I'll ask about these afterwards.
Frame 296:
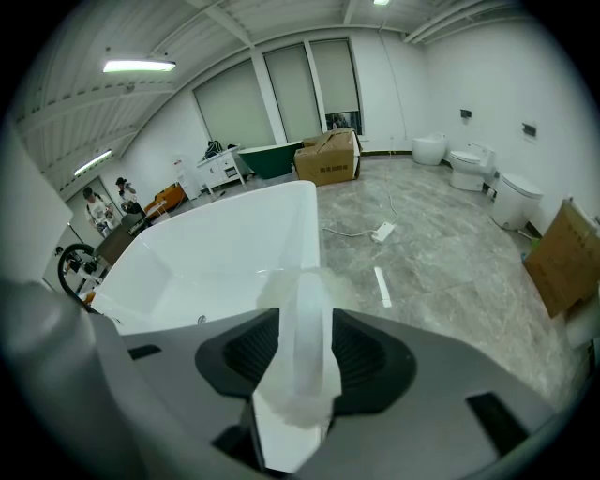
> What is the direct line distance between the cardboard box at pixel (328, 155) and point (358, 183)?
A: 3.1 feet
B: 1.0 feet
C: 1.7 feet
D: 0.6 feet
C
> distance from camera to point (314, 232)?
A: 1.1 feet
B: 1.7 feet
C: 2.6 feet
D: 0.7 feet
A
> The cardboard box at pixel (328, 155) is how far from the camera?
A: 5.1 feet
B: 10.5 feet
A
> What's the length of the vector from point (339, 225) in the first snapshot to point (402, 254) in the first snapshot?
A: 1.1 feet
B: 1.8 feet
B
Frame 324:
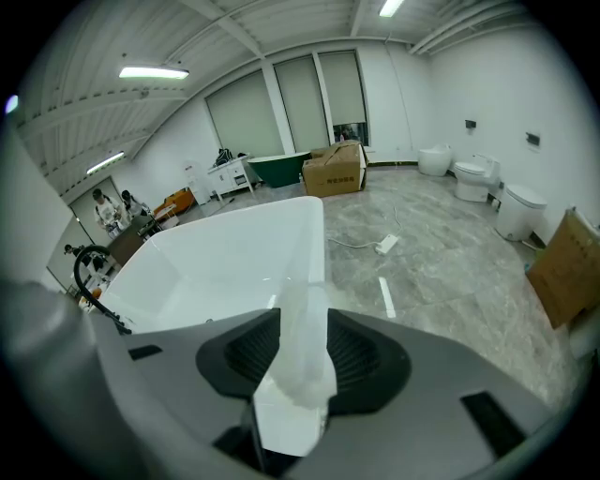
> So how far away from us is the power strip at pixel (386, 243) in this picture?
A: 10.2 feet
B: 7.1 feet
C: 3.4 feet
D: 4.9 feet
C
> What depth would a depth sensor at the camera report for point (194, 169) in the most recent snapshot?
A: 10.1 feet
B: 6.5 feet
A
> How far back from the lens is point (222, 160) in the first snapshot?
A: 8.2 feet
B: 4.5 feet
A
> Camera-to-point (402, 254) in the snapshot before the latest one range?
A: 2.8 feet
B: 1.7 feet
A
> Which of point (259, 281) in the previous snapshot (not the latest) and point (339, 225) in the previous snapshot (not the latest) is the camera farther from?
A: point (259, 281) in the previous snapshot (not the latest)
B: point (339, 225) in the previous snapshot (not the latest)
B
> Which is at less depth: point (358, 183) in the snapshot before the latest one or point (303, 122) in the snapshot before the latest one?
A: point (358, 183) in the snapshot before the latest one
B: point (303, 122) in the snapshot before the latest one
A
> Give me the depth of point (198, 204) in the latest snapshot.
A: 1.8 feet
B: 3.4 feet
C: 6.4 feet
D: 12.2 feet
D
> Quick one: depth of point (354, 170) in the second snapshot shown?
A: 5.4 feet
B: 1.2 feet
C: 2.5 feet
A
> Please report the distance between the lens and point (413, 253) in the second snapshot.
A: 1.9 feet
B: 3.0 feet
B
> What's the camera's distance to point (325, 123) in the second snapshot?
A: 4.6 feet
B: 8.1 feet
B
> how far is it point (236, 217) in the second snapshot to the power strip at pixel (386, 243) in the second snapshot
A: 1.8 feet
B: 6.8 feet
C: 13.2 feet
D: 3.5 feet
D
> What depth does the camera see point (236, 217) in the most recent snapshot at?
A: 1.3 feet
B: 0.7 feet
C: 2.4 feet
C
